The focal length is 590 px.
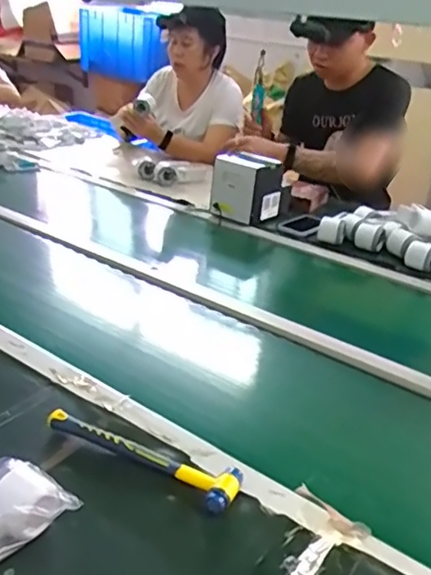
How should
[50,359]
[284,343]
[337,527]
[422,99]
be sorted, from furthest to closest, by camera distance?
1. [422,99]
2. [284,343]
3. [50,359]
4. [337,527]

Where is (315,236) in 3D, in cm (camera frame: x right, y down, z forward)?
(23.7, -12.0, 139.6)

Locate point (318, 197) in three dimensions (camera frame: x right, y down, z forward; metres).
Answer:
(0.281, -0.244, 1.604)

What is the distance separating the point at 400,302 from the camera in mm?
2166

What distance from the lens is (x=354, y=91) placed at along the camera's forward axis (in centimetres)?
173.8

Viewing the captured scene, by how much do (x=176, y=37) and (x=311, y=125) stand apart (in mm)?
533

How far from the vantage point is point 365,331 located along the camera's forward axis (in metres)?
2.222

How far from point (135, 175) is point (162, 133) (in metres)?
0.277

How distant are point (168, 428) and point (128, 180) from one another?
3.684 ft

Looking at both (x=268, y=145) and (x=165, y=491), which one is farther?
(x=268, y=145)

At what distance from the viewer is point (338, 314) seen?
7.000 ft

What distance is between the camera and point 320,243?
4.509ft

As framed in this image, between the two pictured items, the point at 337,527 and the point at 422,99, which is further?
the point at 422,99

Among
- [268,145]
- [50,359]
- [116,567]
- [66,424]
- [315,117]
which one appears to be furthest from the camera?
[315,117]

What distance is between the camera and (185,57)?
1915mm

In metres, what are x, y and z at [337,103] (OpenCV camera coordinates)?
(0.369, -0.554, 1.772)

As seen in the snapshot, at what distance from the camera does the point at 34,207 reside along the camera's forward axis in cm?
198.4

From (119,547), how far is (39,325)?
60.0 cm

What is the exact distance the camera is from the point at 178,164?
5.631 feet

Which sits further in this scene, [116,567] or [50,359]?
[50,359]

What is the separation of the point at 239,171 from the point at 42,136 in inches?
35.73

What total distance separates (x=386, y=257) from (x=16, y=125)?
4.302 feet

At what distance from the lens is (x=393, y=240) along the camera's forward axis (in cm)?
130.7
